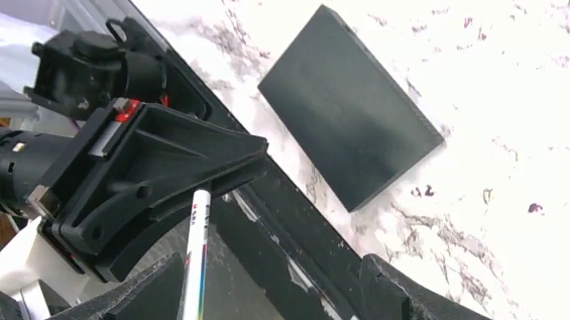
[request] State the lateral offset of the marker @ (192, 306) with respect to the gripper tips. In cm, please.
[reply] left by 3.9
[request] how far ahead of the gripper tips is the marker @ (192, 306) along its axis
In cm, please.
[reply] 0.6
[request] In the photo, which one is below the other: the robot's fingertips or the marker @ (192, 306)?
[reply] the marker @ (192, 306)
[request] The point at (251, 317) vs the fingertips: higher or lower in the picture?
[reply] lower
